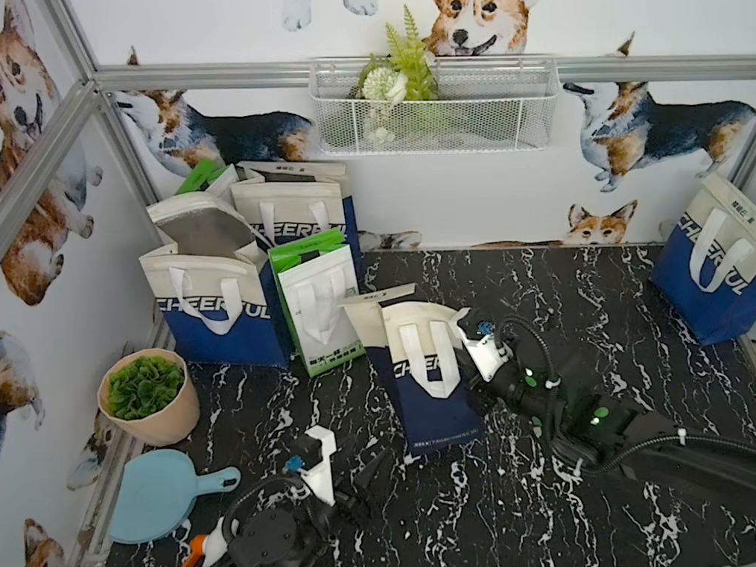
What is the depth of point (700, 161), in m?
1.119
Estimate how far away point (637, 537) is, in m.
0.852
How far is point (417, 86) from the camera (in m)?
0.846
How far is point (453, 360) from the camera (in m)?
0.775
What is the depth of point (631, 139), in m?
1.078
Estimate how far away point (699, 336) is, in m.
1.066
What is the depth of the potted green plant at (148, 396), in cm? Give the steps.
True size: about 15.9 cm
Edges: (148, 347), (148, 444)
Size in pixels = 444 - 347 = 97 px
Focal length: about 560 px
Depth = focal length * true size / size in pixels = 560 * 15.9 / 97 = 91.8 cm
